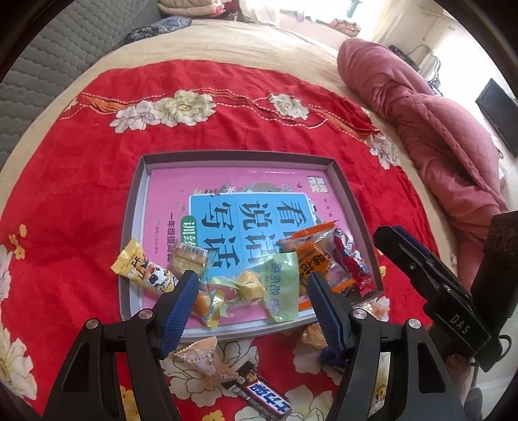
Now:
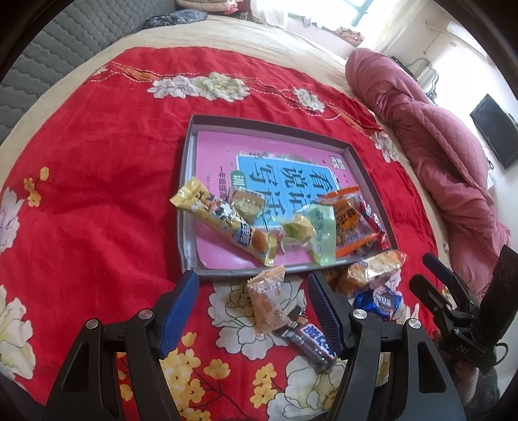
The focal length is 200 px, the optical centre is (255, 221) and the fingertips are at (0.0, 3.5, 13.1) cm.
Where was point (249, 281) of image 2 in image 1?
[178, 352]
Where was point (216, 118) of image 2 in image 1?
[166, 154]
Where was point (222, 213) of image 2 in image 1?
[156, 281]
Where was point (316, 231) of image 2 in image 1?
[270, 287]
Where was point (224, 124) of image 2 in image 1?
[178, 159]
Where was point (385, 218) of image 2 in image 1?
[371, 253]
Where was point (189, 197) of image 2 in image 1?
[127, 263]
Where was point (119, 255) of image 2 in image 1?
[82, 311]
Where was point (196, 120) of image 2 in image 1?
[147, 160]
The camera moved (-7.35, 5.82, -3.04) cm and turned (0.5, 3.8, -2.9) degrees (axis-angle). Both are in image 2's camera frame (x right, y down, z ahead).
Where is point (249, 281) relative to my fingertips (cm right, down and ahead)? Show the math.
In image 1: (178, 352)
Lens distortion: too large to triangulate
Depth by eye ≈ 15.7 cm
Right of the camera = (x - centre x) · depth / focal length = (249 - 255) · 15.7 / 200 = -0.5 cm
Down from the camera = (y - centre y) · depth / focal length = (281 - 221) · 15.7 / 200 = 4.7 cm
From the fingertips = (right, down, depth) - fingertips = (-0.5, 4.7, 15.7) - (0.0, 3.5, 13.1) = (-0.5, 1.2, 2.6) cm
Between the fingers? no
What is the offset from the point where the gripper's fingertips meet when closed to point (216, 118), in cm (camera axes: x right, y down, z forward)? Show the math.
In image 1: (166, 154)
Lens distortion: too large to triangulate
Depth by eye ≈ 26.5 cm
Right of the camera ≈ -5.8 cm
Down from the camera ≈ -15.4 cm
From the fingertips = (right, down, depth) - fingertips = (-5.8, -15.4, 26.5) - (0.0, 3.5, 13.1) = (-5.8, -18.9, 13.4) cm
Between the fingers? no
